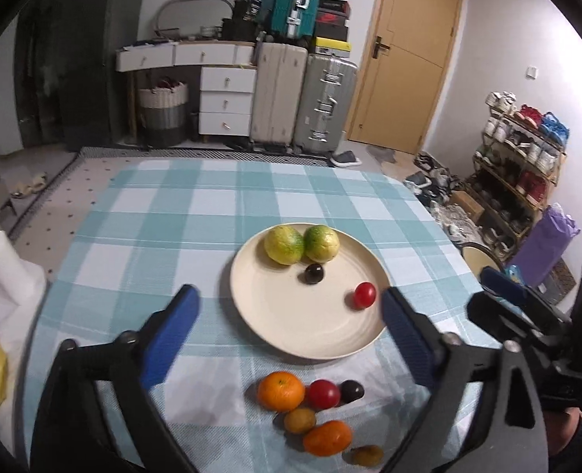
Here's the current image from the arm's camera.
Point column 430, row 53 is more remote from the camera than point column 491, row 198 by 237 mm.
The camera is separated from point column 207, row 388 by 178 mm.
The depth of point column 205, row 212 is 353 mm.
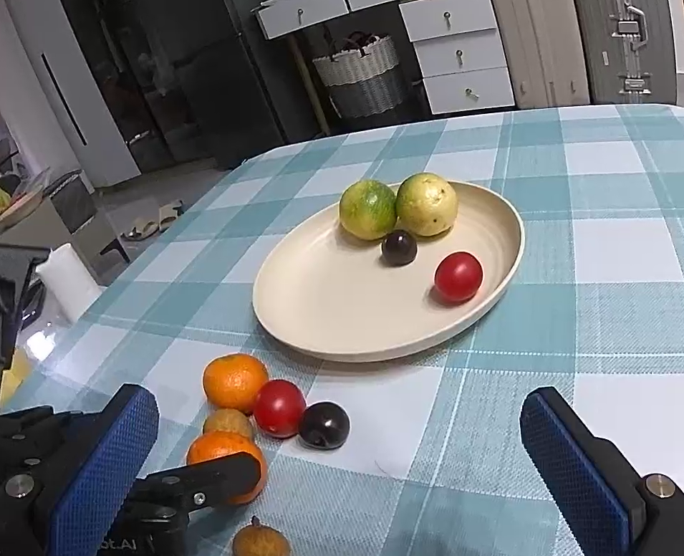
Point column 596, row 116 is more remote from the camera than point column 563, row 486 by 314 mm.
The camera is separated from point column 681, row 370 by 160 mm.
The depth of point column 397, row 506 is 170 mm.
